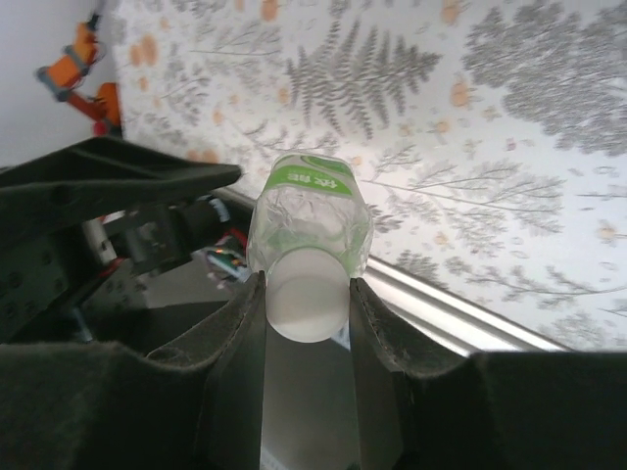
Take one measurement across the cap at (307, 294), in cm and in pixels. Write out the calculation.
Physical size ≈ 3.5 cm
Edges: (307, 248), (307, 342)
Size in pixels = 342 - 248 = 94 px
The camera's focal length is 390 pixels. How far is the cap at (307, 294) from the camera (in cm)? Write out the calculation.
Distance from the camera = focal length * physical size / size in pixels = 390 * 3.5 / 94 = 14.5 cm
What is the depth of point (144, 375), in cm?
4.3
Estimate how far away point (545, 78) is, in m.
0.253
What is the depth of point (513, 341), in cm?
32.6
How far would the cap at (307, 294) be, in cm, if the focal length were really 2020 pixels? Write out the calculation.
Distance from the camera = focal length * physical size / size in pixels = 2020 * 3.5 / 94 = 75.2 cm
